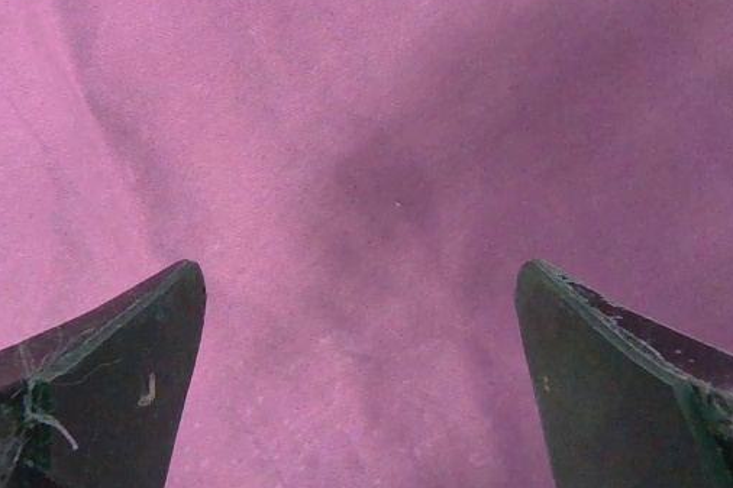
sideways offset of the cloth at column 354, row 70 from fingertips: Left by 0.2 centimetres.
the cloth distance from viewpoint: 21.0 centimetres.
